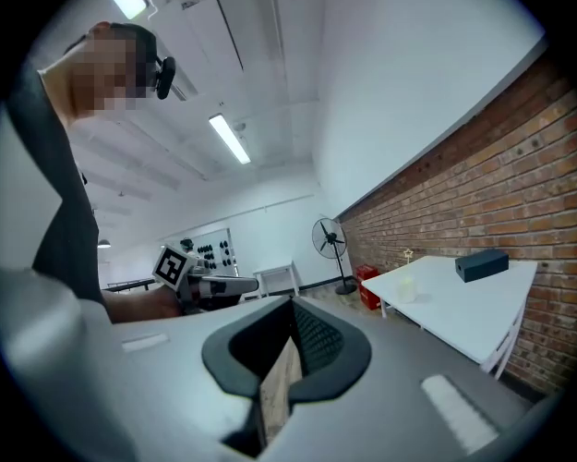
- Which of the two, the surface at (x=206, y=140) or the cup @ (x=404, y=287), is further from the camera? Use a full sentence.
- Of the surface at (x=206, y=140) and the cup @ (x=404, y=287), the more remote from the camera is the surface at (x=206, y=140).
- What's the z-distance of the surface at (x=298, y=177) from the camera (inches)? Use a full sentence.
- Relative to the camera, the surface at (x=298, y=177) sits at a depth of 125.9 in.
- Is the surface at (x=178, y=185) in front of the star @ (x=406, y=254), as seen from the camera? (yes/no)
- no
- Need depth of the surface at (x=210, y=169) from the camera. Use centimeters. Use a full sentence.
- The range from the camera to the surface at (x=210, y=169) is 303.0 cm.
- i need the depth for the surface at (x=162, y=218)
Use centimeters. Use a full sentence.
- From the viewpoint of this photo, the surface at (x=162, y=218) is 356.1 cm away.
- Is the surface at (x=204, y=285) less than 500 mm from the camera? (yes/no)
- yes
